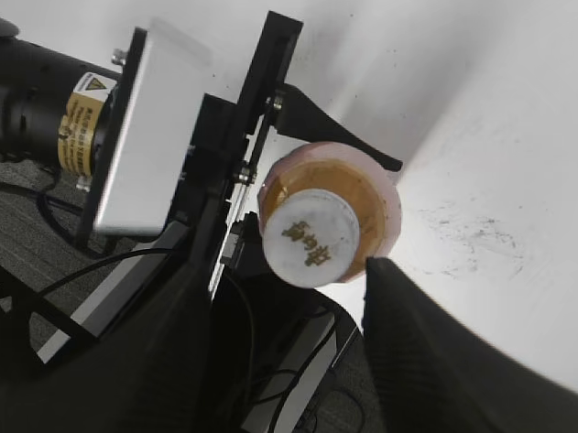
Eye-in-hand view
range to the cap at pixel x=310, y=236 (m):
0.14
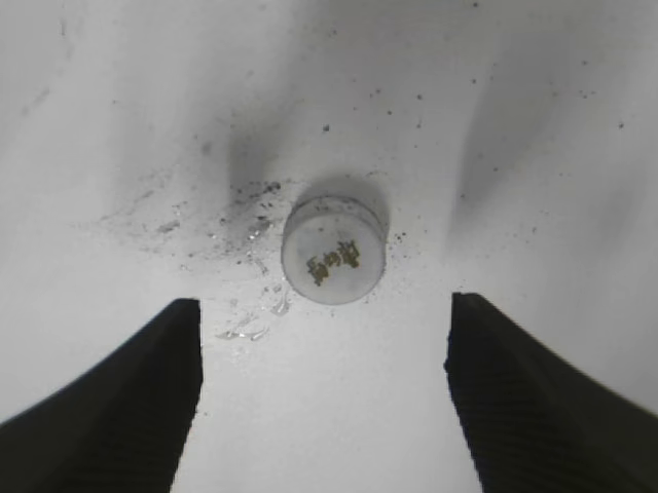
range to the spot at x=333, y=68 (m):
0.13
